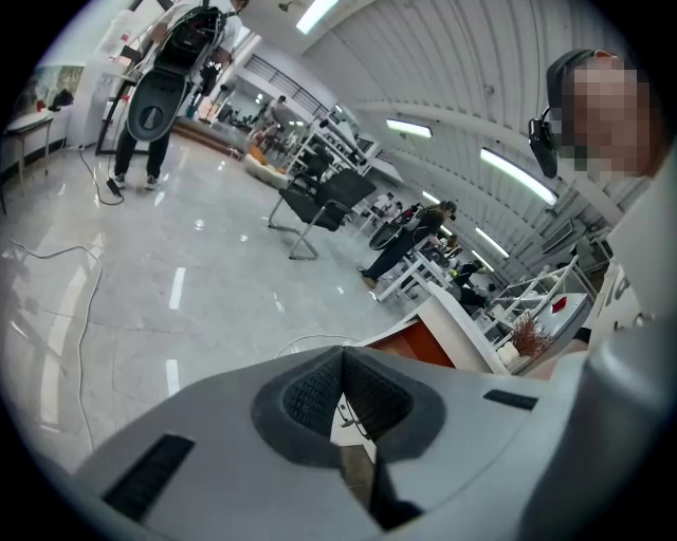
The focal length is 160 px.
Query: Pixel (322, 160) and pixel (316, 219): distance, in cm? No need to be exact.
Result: 303 cm
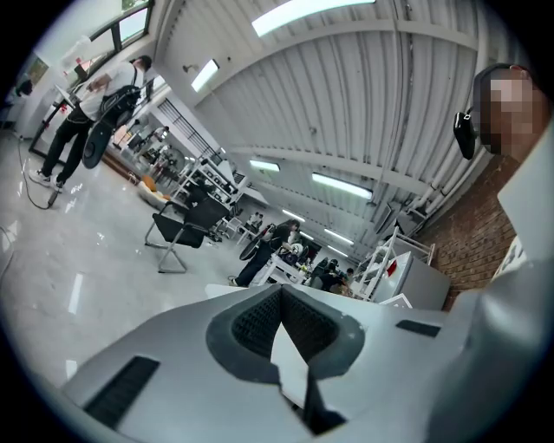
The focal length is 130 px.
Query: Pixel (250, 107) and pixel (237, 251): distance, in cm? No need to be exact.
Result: 397 cm
